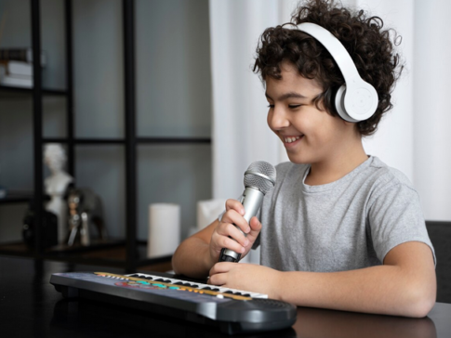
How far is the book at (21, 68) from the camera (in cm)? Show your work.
Opposite edges: (7, 67), (32, 69)
Actual size ≈ 14.2 cm
Apparent size = √((32 - 7)² + (69 - 67)²) = 25 px
Focal length ≈ 560 px
Distance from the camera = focal length × actual size / apparent size = 560 × 14.2 / 25 = 318.1 cm
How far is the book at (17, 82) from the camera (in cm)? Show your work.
Opposite edges: (1, 80), (33, 83)
Actual size ≈ 17.7 cm
Apparent size = √((33 - 1)² + (83 - 80)²) = 32 px
Distance from the camera = focal length × actual size / apparent size = 560 × 17.7 / 32 = 309.8 cm
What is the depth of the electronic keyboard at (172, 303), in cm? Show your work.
Opposite edges: (51, 275), (293, 323)
Actual size ≈ 31.5 cm
Apparent size = √((293 - 51)² + (323 - 275)²) = 247 px
Distance from the camera = focal length × actual size / apparent size = 560 × 31.5 / 247 = 71.4 cm
